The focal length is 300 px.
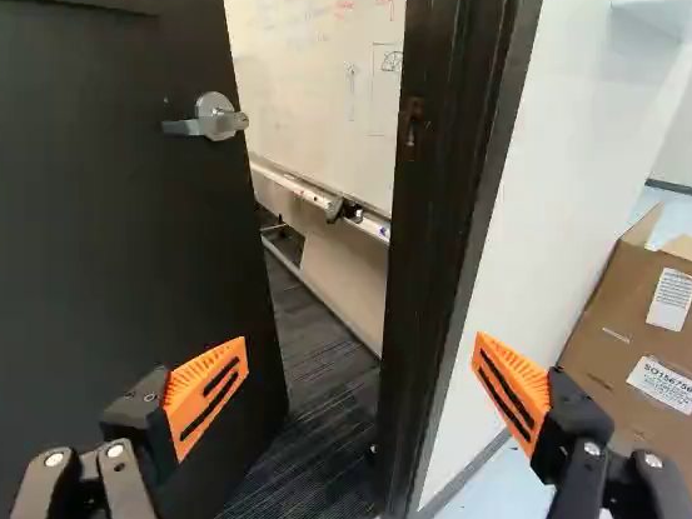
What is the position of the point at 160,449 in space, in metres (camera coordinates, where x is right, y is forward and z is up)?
(-0.070, 0.110, -0.072)

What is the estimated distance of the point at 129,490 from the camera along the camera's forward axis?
0.289ft

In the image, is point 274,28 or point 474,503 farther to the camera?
point 274,28

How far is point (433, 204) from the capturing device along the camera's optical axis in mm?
347

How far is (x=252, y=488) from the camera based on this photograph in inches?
34.94

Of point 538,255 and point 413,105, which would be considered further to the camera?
point 538,255

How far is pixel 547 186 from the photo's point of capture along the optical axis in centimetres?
39.6

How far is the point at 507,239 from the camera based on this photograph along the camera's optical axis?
0.392 meters

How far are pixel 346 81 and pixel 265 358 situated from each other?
848 mm

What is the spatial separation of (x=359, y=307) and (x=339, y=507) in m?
0.774

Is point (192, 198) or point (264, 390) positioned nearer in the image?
point (192, 198)

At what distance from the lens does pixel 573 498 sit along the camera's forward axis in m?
0.082

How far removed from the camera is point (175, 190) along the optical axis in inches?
20.17

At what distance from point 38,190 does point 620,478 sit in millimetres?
558

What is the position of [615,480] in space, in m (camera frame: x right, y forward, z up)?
(0.090, 0.091, -0.074)

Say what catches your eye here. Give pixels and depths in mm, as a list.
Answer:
- whiteboard (318, 75): 1033 mm
- lever handle (208, 118): 466 mm

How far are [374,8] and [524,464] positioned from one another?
1.353 meters

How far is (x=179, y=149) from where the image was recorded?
498 millimetres
